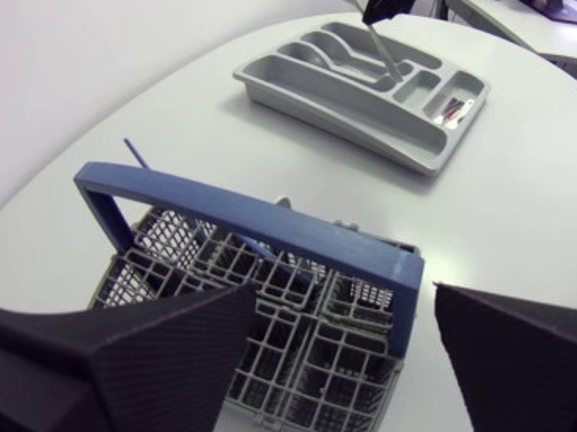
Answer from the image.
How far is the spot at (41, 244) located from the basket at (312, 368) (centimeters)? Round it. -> distance from the spot at (41, 244) to the basket at (312, 368) is roughly 45 cm
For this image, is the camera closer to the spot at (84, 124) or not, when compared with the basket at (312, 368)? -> No
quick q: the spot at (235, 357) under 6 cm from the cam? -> No
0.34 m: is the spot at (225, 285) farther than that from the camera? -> No
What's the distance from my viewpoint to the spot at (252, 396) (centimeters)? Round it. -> The spot at (252, 396) sits 20 cm from the camera.
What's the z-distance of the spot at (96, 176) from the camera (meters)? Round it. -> Relative to the camera, the spot at (96, 176) sits at a depth of 0.19 m.
